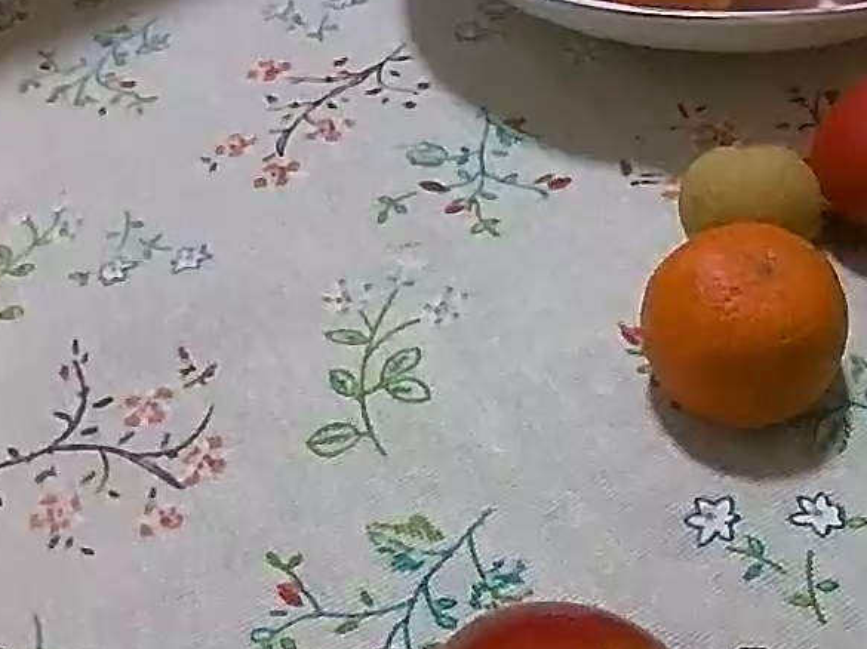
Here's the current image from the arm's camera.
Ignore everything else; how wide is the orange at (743, 314)? Use a full sentence.
Answer: The orange at (743, 314) is roughly 0.035 m across.
depth from camera for the orange at (743, 314)
Use a full sentence.
Answer: The camera depth at the orange at (743, 314) is 0.181 m.
Depth of the small tan fruit at (734, 181) from the viewer? Use a full sentence.
Answer: Measured from the camera, the small tan fruit at (734, 181) is 0.207 m away.
